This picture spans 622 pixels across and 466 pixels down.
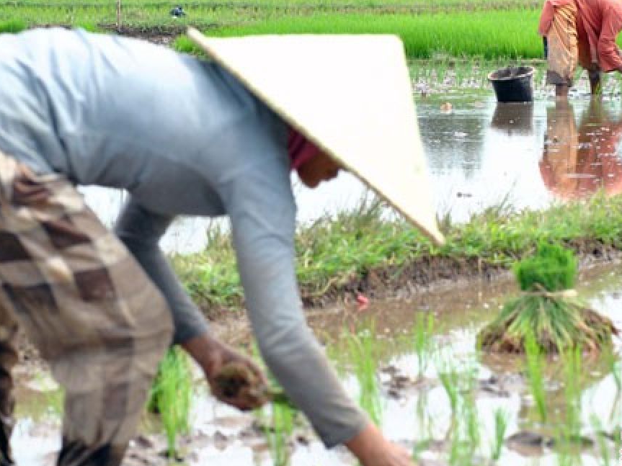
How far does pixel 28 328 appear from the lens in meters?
5.72

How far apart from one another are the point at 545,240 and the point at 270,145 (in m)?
5.92

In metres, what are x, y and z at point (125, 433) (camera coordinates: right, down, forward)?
(-0.37, 0.40, 5.83)

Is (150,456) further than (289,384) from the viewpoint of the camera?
Yes

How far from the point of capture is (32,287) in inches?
220

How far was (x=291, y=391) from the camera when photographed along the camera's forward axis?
5.48 metres

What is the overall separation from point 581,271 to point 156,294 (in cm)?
575

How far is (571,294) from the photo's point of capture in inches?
348

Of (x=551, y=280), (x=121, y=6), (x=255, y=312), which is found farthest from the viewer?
(x=121, y=6)

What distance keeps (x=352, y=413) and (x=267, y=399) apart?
2.34 feet

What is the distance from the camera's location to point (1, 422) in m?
6.55

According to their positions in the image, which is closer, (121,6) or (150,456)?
(150,456)

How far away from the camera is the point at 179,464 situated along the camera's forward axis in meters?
6.96

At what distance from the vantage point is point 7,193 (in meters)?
5.40

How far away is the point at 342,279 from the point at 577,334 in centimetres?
154

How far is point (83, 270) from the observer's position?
5.56 metres

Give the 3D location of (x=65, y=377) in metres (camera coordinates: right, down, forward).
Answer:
(-0.49, 0.28, 5.72)

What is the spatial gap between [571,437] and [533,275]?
173 cm

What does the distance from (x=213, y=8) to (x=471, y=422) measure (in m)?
37.1

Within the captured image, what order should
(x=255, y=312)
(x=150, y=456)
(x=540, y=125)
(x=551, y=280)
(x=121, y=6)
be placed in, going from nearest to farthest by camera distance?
(x=255, y=312) → (x=150, y=456) → (x=551, y=280) → (x=540, y=125) → (x=121, y=6)

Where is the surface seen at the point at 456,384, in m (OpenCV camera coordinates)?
(0.38, 0.40, 7.55)

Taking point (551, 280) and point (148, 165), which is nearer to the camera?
point (148, 165)

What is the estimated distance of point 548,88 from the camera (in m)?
26.3
